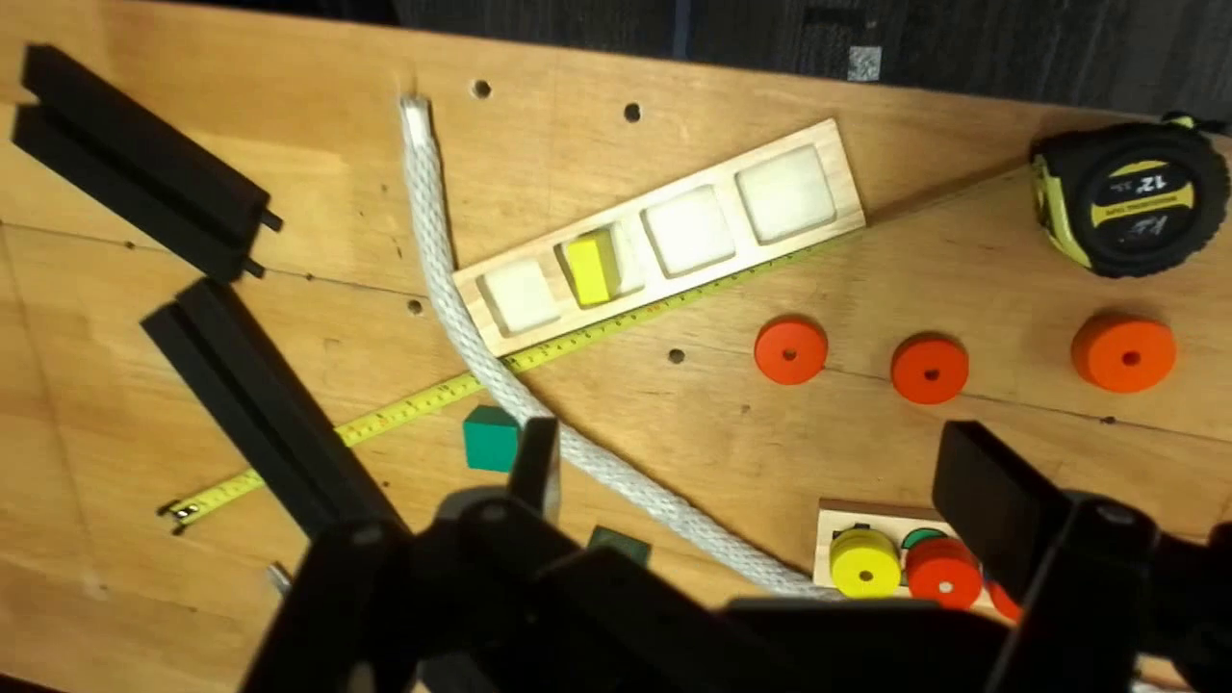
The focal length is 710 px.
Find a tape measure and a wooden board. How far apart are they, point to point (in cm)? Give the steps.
Tape measure: at (1131, 179), depth: about 28.1 cm
Wooden board: at (755, 251), depth: about 35.4 cm
Difference across the image: about 13.6 cm
Depth difference = 35.4 - 28.1 = 7.3 cm
Distance = sqrt(difference across the image^2 + depth difference^2) = sqrt(13.6^2 + 7.3^2) = 15.4 cm
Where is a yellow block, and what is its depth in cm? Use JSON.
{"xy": [592, 251], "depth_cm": 36.5}
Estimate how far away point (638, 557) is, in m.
0.448
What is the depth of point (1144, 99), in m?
1.015
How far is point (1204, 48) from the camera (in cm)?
97.6
